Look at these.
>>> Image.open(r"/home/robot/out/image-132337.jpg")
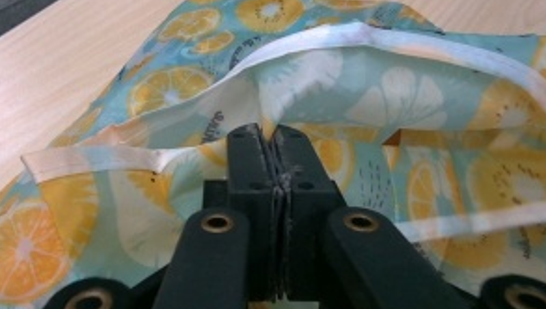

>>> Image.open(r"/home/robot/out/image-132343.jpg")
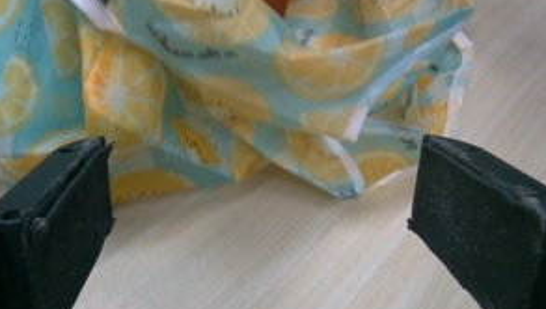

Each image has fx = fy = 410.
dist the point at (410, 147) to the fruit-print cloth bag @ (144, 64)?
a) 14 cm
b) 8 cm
a) 14 cm
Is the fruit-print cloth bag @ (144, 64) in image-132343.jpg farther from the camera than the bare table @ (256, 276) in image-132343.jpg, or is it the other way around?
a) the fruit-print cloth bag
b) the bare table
b) the bare table
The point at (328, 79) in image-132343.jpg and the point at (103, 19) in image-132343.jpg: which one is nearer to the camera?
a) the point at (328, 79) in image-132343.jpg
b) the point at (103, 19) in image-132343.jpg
b) the point at (103, 19) in image-132343.jpg
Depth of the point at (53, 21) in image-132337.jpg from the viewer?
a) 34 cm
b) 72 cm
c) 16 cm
a) 34 cm
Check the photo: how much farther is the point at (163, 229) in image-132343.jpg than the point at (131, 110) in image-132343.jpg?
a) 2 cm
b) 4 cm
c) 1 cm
b) 4 cm
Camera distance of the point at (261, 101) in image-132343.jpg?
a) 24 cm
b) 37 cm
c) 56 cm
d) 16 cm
d) 16 cm
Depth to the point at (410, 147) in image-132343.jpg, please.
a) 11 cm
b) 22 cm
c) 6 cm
b) 22 cm
